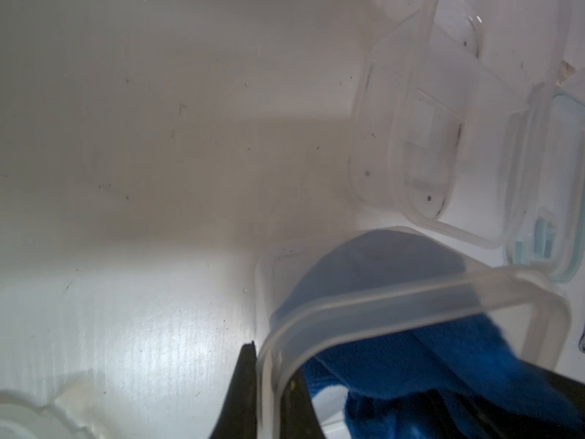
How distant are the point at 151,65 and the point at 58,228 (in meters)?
0.092

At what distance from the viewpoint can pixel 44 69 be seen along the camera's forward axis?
4.08 inches

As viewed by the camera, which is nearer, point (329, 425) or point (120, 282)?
point (120, 282)

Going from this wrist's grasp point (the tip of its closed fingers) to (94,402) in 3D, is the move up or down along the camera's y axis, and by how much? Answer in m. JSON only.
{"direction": "down", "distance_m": 0.045}

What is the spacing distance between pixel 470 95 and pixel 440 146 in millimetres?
61

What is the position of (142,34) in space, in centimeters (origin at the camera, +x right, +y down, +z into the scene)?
(-7.9, -9.1, 12.1)

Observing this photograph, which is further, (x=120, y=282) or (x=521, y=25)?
(x=521, y=25)

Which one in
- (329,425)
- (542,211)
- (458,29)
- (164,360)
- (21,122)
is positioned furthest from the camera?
(542,211)

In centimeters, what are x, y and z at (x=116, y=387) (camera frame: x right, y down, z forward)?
(-10.0, 8.9, 12.9)

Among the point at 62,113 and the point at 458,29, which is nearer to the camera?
the point at 62,113

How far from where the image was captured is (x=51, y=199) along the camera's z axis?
0.109 metres

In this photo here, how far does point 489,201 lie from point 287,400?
0.305 m

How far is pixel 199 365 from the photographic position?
151 millimetres

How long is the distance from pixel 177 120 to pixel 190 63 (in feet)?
0.102

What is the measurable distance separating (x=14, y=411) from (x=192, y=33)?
0.206m

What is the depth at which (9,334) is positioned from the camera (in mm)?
105

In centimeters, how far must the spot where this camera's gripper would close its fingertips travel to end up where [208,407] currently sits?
10.1

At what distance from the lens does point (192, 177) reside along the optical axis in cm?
13.9

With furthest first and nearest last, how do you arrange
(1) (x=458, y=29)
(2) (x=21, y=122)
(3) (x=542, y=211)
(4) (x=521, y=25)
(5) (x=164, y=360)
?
(3) (x=542, y=211), (4) (x=521, y=25), (1) (x=458, y=29), (5) (x=164, y=360), (2) (x=21, y=122)

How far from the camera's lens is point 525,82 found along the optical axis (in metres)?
0.294

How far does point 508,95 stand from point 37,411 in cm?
44.8

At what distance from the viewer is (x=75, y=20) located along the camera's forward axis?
10.8 centimetres

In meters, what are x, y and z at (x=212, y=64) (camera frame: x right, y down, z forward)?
(-0.047, -0.085, 0.139)

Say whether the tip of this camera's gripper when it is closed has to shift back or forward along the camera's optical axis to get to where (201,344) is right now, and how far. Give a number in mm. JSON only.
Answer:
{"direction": "forward", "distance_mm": 55}

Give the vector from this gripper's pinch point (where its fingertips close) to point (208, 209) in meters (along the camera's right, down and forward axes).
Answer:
(-0.042, -0.056, 0.050)

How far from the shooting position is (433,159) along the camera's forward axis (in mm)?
234

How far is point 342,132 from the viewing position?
185mm
